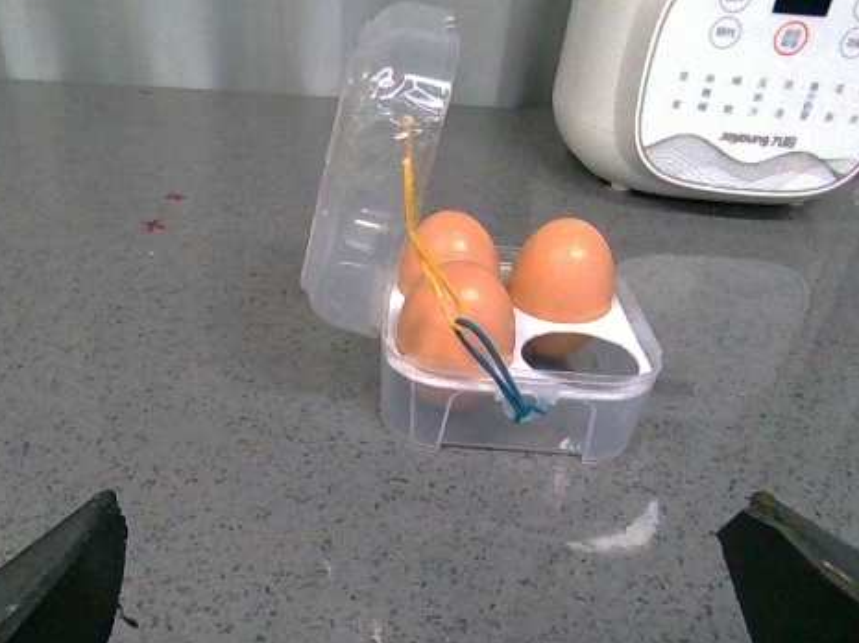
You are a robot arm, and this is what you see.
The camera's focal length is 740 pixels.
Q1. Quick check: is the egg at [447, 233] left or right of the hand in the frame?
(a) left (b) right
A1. b

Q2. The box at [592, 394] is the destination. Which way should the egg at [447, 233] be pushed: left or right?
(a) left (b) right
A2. b

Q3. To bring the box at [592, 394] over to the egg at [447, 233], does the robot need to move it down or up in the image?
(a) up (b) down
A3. a

